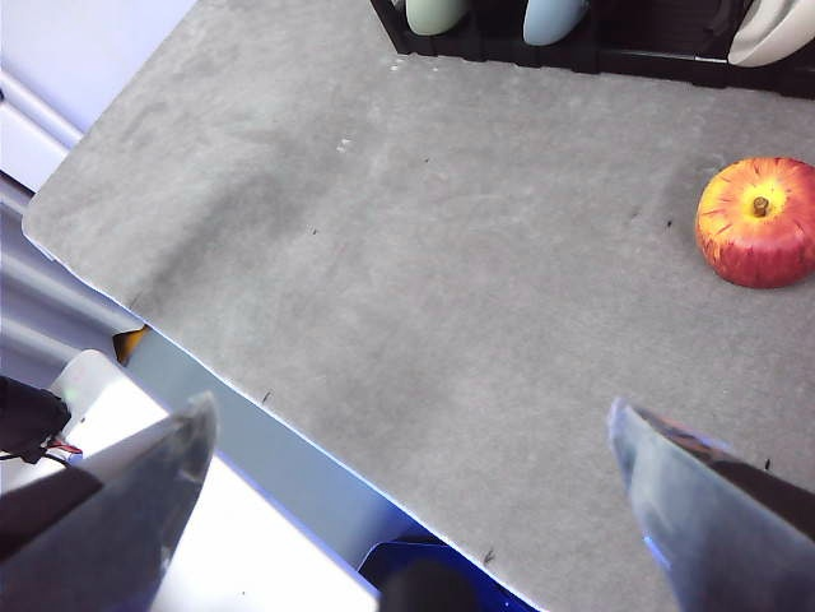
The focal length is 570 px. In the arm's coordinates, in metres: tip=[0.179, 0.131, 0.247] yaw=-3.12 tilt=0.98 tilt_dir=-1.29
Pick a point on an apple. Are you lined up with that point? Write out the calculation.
Apple: at (757, 204)
Going straight down, the gripper lands at: (566, 566)
Offset right in the picture ~ 0.134 m
Offset up in the picture ~ 0.164 m
Picture right, in the arm's axes = (cos(yaw), sin(yaw)) = (cos(-3.12), sin(-3.12)) = (-1.000, -0.022)
Picture up, in the arm's axes = (-sin(yaw), cos(yaw)) = (0.022, -1.000)
Move = offset right * picture right + offset up * picture up = 0.134 * (-1.000, -0.022) + 0.164 * (0.022, -1.000) = (-0.130, -0.167) m
Target = tip + move = (0.179, 0.131) + (-0.130, -0.167) = (0.049, -0.036) m
Distance to move = sqrt((-0.130)**2 + (-0.167)**2) = 0.212 m
Lined up (within 0.02 m)? 0.212 >= 0.02, so no
